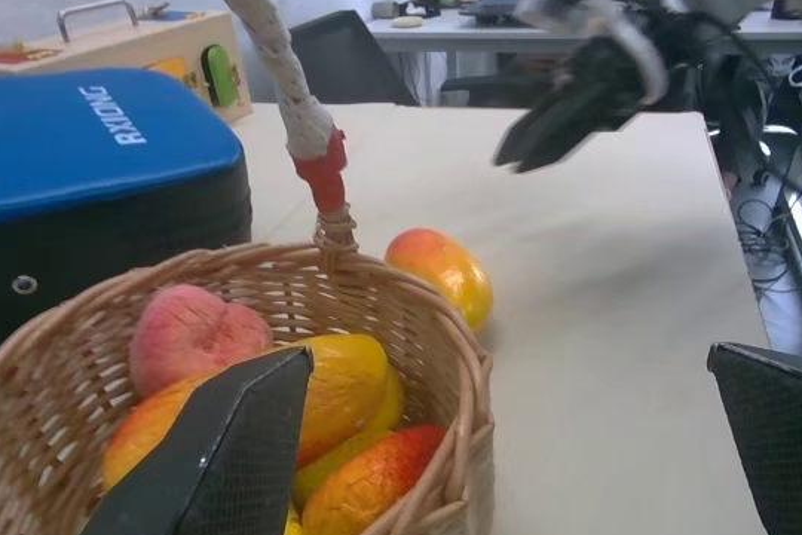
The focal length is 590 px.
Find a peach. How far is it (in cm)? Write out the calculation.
Location: (193, 333)
Endpoints: (129, 351), (249, 309)
Span in the image = √((249 − 129)² + (351 − 309)²) = 127 px
Actual span ≈ 5.6 cm
Depth = focal length × actual span ÷ span in the image = 590 × 5.6 ÷ 127 = 26.0 cm
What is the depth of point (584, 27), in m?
0.363
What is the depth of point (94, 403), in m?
0.255
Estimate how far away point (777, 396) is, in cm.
8.3
